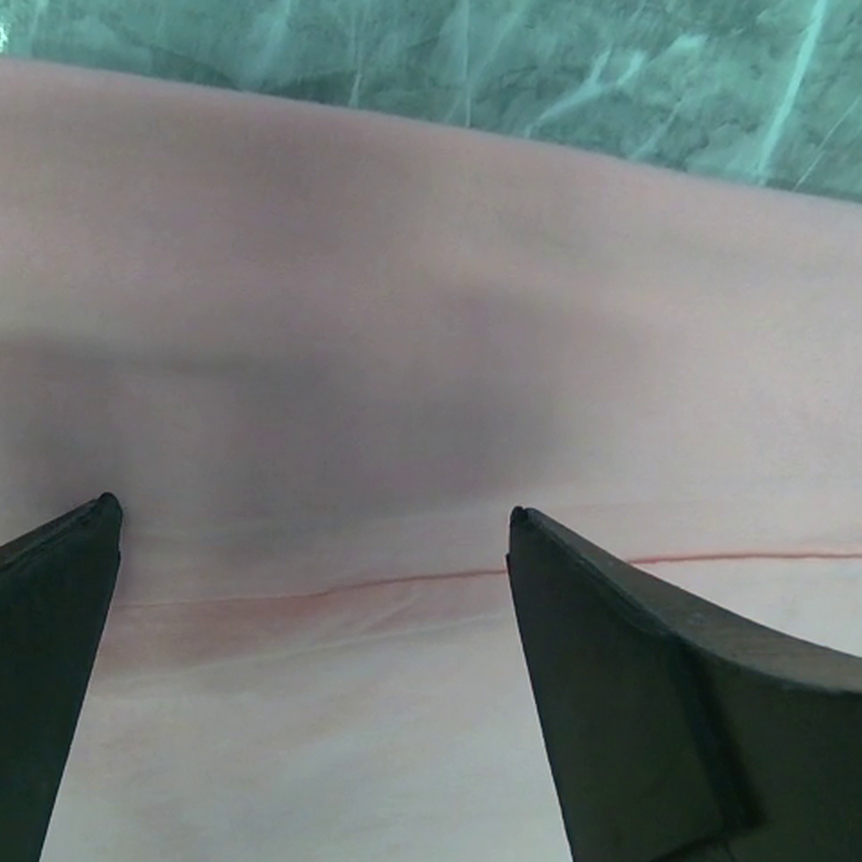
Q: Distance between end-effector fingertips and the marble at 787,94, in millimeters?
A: 149
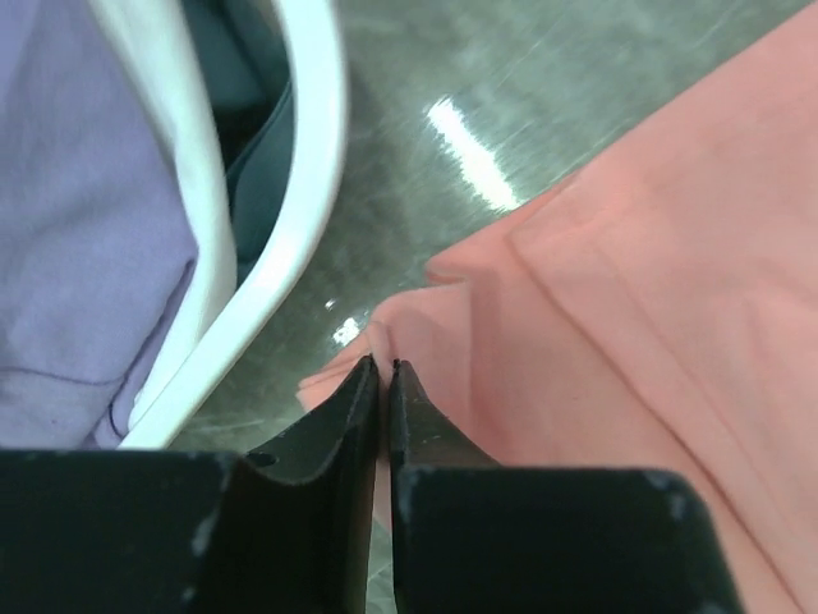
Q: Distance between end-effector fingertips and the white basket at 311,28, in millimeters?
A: 90
